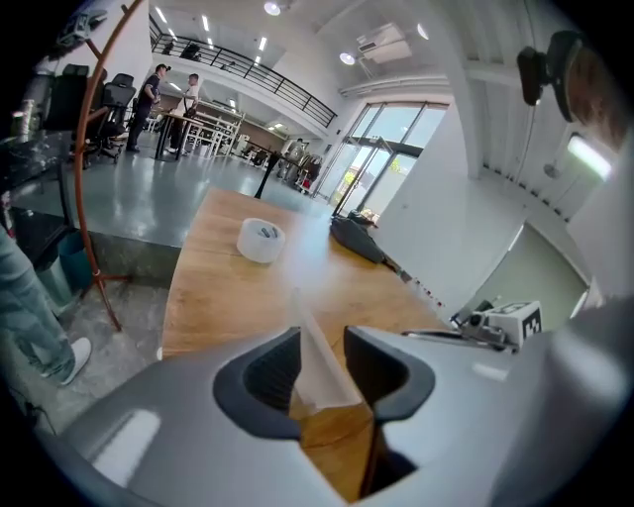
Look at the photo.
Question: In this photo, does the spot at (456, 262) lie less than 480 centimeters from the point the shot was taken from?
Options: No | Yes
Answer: Yes

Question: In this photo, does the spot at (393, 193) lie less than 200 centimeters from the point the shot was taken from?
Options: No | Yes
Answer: No

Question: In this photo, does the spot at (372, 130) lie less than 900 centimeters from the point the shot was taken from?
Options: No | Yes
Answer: Yes

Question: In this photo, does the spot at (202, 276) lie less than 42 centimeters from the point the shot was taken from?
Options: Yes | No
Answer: Yes

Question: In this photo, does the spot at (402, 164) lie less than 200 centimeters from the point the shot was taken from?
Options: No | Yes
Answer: No

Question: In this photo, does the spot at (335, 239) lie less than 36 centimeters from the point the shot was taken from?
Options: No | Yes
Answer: No

